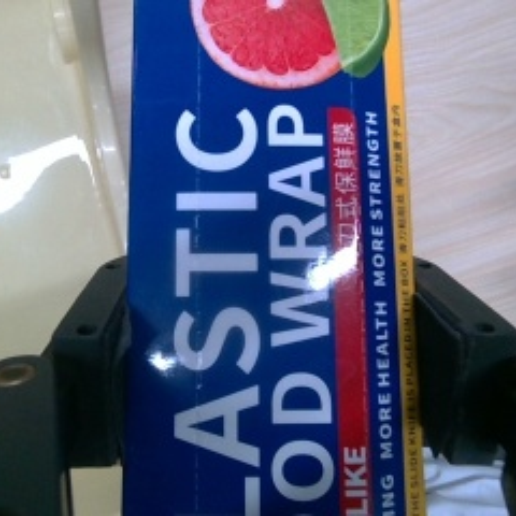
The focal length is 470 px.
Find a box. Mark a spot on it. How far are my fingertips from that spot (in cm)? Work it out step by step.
Where the fingertips would meet: pixel (259, 289), depth ≈ 11.4 cm
Box: pixel (274, 431), depth ≈ 8.1 cm
Forward = object depth - fingertip depth = 8.1 - 11.4 = -3.3 cm
Right of the fingertips ≈ 0.0 cm
Down from the fingertips ≈ 2.3 cm
Distance = sqrt(forward^2 + right^2 + down^2) = sqrt((-3.3)^2 + 0.0^2 + 2.3^2) = 4.0 cm
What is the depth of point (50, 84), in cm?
34.7
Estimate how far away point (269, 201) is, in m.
0.087
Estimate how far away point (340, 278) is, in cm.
8.5
